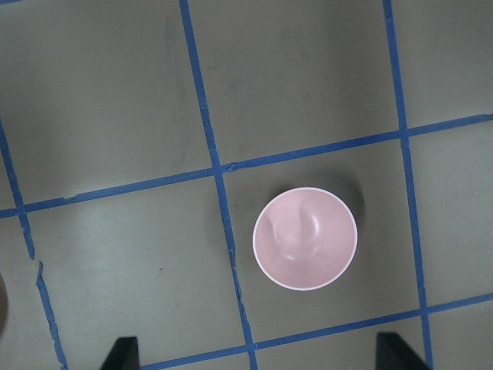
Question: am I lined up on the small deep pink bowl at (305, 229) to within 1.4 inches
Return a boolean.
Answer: false

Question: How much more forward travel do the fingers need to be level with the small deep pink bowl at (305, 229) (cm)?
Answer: about 33 centimeters

